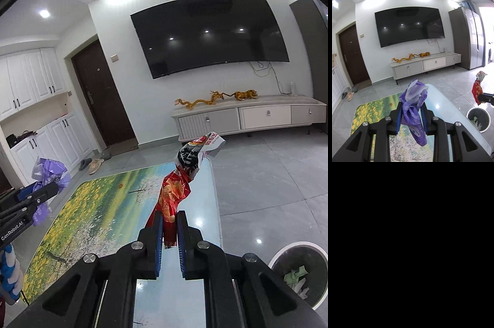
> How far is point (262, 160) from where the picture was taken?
I'd say 4 feet.
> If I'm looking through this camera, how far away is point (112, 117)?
Roughly 8 feet.
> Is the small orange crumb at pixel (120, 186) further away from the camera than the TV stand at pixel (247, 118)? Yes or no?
no
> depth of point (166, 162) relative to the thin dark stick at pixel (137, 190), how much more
The gap is 4 feet.
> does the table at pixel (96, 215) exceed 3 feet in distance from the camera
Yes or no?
no
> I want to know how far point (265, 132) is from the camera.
Close to 5 feet.
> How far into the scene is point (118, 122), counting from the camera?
9 feet, roughly.
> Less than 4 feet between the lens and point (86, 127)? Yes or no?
no
